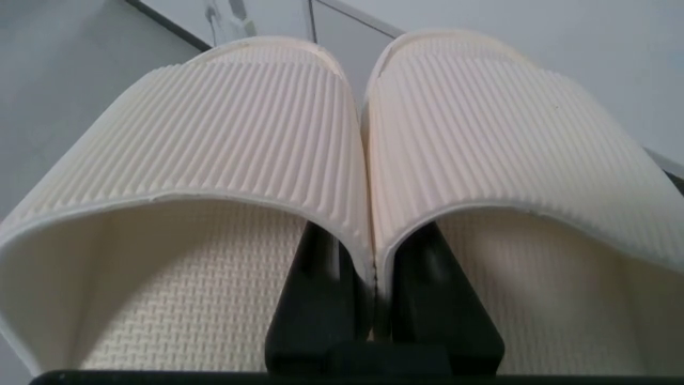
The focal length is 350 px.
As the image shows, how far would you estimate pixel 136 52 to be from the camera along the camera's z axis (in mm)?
1610

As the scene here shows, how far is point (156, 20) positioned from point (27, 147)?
0.788m

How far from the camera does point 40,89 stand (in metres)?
1.564

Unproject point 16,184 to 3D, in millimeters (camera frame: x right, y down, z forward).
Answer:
(-1293, -25, 1388)

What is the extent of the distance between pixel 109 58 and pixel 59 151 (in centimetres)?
49.3

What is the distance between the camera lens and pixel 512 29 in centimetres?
33.6

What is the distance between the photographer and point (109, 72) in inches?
61.87

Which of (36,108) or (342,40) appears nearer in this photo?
(342,40)

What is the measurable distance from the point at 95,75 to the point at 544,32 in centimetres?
183.0

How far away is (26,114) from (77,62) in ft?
1.043

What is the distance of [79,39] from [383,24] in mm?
1924

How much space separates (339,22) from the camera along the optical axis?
0.376m

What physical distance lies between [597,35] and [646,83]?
0.062m

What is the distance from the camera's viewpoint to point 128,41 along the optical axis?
1639 millimetres

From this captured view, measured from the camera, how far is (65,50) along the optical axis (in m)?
1.636

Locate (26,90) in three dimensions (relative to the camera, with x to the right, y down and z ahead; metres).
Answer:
(-1.415, -0.452, 1.567)

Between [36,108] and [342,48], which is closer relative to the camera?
[342,48]

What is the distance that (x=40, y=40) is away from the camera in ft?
5.518

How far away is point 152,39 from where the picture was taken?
1635 mm

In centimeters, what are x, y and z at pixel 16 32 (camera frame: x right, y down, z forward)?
(-159.5, -77.8, 171.9)
